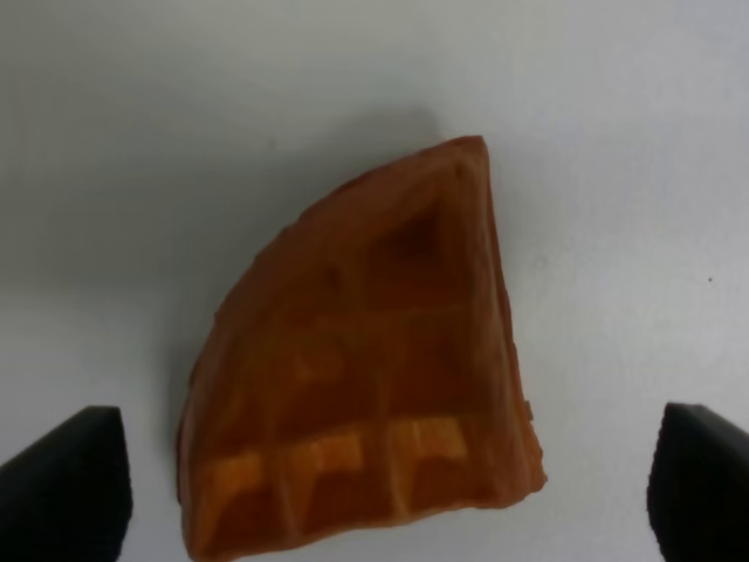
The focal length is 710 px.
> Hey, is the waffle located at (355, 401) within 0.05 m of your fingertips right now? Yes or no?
yes
